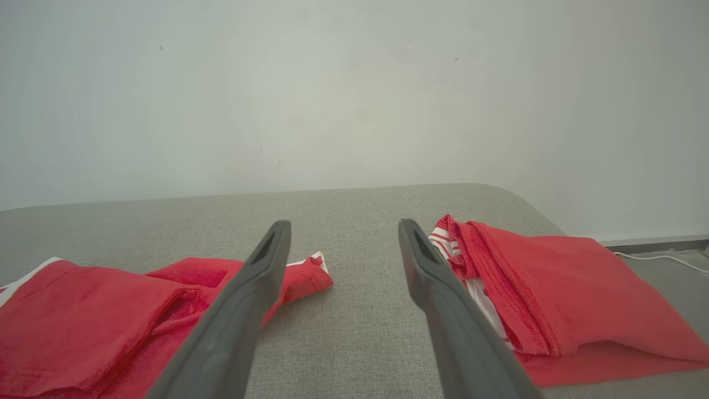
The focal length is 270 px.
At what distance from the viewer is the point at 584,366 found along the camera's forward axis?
19.3cm

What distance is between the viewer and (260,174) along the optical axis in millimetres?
616

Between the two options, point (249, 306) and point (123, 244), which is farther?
point (123, 244)

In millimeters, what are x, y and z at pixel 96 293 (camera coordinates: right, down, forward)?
(-231, 86, 235)

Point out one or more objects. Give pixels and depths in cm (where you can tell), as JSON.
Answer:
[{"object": "white cable", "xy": [654, 257]}, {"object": "folded garment", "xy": [553, 288], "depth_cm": 22.2}]

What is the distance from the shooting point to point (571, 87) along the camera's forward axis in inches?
21.32

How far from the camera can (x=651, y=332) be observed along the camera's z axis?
0.20m

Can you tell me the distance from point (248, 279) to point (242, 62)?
542 millimetres

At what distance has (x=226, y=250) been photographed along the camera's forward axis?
0.32 m

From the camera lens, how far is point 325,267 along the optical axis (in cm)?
29.1

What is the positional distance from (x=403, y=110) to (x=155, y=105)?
502mm

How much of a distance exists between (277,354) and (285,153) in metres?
0.45

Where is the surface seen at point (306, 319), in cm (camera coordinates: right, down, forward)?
(-4.2, 10.8, 24.0)

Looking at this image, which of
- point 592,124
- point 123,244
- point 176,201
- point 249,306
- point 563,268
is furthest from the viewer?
point 592,124

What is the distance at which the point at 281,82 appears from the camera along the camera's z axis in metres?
0.53

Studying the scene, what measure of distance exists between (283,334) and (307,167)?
0.43 m

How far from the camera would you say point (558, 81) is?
536 millimetres

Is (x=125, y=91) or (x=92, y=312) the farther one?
(x=125, y=91)
